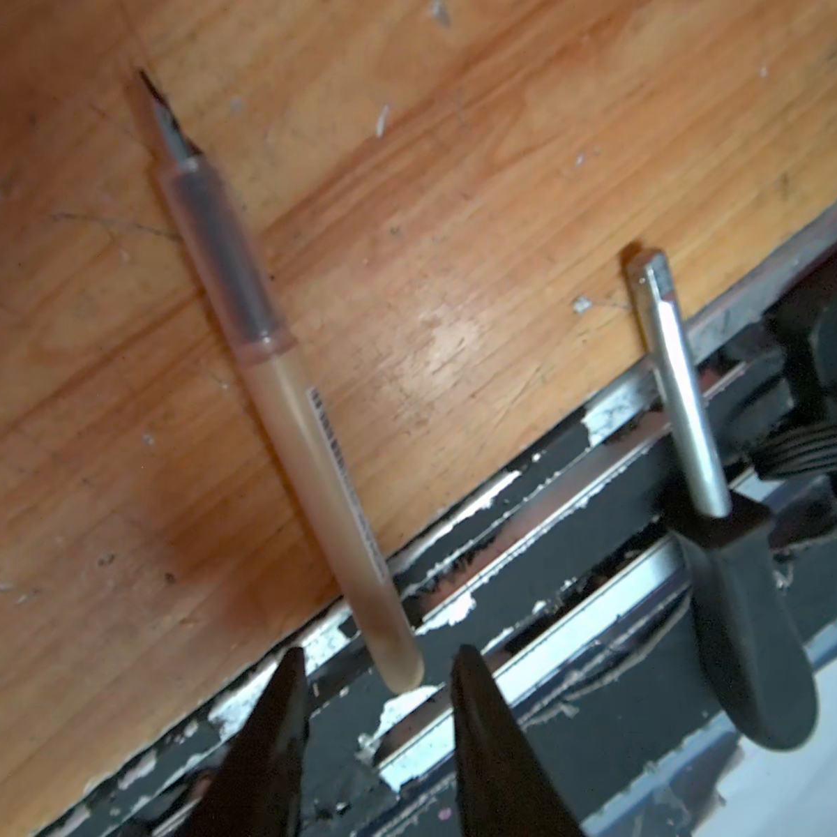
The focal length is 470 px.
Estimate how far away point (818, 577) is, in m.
0.14
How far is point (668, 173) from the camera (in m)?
0.10
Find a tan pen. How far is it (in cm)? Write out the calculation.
Pixel: (287, 399)
Opposite edges: (147, 77), (413, 687)
Span in pixels = √((413 - 147)² + (687 - 77)²) = 665 px
Real span ≈ 13.1 cm
Depth = focal length · real span / span in pixels = 470 · 13.1 / 665 = 9.3 cm
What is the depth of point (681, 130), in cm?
9.7
